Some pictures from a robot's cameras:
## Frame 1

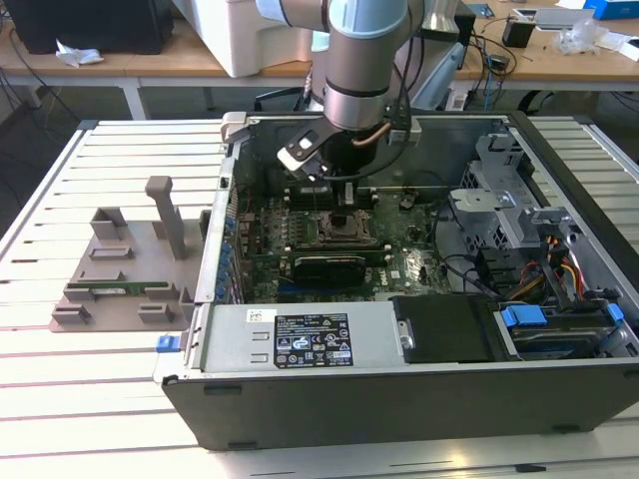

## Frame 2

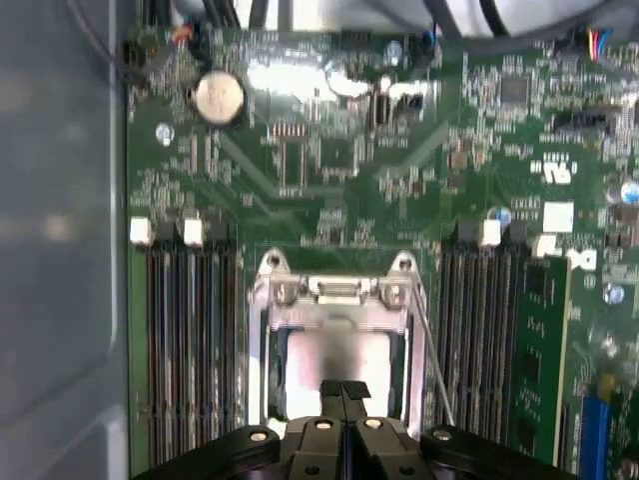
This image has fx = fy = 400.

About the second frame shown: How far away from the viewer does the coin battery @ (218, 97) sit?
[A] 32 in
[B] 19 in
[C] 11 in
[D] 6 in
D
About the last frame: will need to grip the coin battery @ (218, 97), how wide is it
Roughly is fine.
1 in
